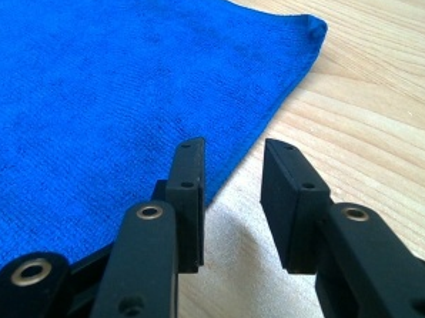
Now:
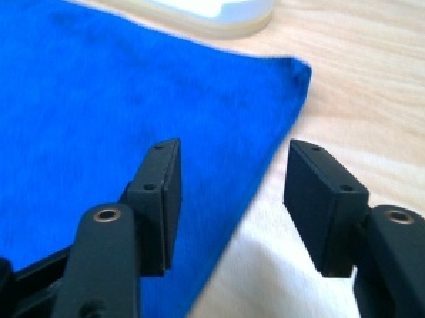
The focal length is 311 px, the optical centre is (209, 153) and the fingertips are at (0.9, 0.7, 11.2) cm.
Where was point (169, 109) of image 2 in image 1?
[184, 53]
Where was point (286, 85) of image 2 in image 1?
[300, 42]
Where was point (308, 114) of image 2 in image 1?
[318, 72]
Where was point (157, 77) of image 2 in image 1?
[175, 24]
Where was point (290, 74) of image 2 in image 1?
[305, 32]
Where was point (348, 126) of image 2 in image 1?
[355, 86]
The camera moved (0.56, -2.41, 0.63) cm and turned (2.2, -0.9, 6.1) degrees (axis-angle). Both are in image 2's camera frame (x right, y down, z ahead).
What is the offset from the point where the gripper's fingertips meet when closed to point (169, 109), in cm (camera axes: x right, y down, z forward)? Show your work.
Match in image 1: (184, 53)
Lens distortion: small
Corrected for the turn = (184, 53) rotated by (-2.2, 0.9, -6.1) degrees = (179, 69)
Shift in y = 69 - 109 = -40 px
Pixels from centre = 69 - 153 = -84 px
Depth = (focal length * move down - pixels from centre * move ahead) / shift = (311 * (-2.41) - (-84) * 0.63) / (-40) = (-749.51 - (-52.92)) / (-40) = -696.59 / (-40) = 17.4 cm
Right of the camera = (x - centre x) * depth / focal length = (169 - 209) * 17.4 / 311 = -2.2 cm
Down from the camera = (y - centre y) * depth / focal length = (109 - 153) * 17.4 / 311 = -2.5 cm
From the fingertips = (right, down, depth) - fingertips = (-2.2, -2.5, 17.4) - (0.9, 0.7, 11.2) = (-3.1, -3.2, 6.2) cm
Would closing now pinch that exact spot? no
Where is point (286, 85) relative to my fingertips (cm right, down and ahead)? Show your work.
Match in image 1: (300, 42)
Lens distortion: small
Corrected for the turn = (300, 42) rotated by (-2.2, 0.9, -6.1) degrees = (292, 46)
Shift in y = 46 - 85 = -39 px
Pixels from centre = 46 - 153 = -107 px
Depth = (focal length * move down - pixels from centre * move ahead) / shift = (311 * (-2.41) - (-107) * 0.63) / (-39) = (-749.51 - (-67.41)) / (-39) = -682.1 / (-39) = 17.5 cm
Right of the camera = (x - centre x) * depth / focal length = (286 - 209) * 17.5 / 311 = 4.3 cm
Down from the camera = (y - centre y) * depth / focal length = (85 - 153) * 17.5 / 311 = -3.8 cm
From the fingertips = (right, down, depth) - fingertips = (4.3, -3.8, 17.5) - (0.9, 0.7, 11.2) = (3.4, -4.5, 6.3) cm
Would closing now pinch that exact spot? no
